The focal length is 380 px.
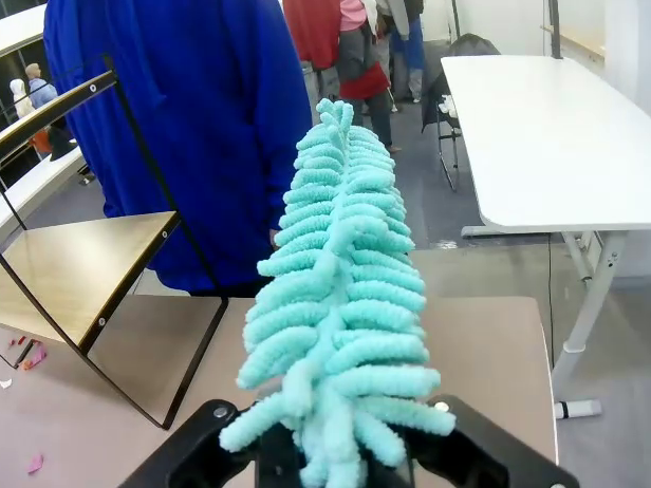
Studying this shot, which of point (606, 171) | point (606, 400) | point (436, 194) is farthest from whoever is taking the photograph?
point (436, 194)

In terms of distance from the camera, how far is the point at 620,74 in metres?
0.961

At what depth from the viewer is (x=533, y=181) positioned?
593mm

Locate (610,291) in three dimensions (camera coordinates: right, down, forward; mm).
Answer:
(1178, 187, 1257)

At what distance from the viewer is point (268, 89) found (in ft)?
1.872

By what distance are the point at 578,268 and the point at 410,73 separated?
2.335 m

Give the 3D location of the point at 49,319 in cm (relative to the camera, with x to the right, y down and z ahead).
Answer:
(-23.2, 6.2, 25.6)

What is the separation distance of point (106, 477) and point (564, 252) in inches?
70.25

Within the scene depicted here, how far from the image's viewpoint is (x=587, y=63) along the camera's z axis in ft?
4.712

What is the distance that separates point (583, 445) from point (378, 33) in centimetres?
292.3

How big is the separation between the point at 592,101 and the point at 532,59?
49.3 centimetres

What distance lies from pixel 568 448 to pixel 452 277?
0.844 m

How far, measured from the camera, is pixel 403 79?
3128 mm

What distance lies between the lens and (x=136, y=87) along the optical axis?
0.530m

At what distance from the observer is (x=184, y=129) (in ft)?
1.875

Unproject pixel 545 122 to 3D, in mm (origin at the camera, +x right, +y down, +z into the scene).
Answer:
(521, -291, 766)

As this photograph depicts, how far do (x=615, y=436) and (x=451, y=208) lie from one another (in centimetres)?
135.0

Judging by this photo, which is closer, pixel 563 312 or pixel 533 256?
pixel 563 312

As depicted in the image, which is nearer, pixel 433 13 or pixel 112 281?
pixel 112 281

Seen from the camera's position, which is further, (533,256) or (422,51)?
(422,51)

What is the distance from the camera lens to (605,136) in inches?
26.65

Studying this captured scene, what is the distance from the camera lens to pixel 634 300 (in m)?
1.180

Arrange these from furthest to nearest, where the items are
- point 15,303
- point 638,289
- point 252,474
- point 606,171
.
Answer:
point 638,289
point 606,171
point 15,303
point 252,474
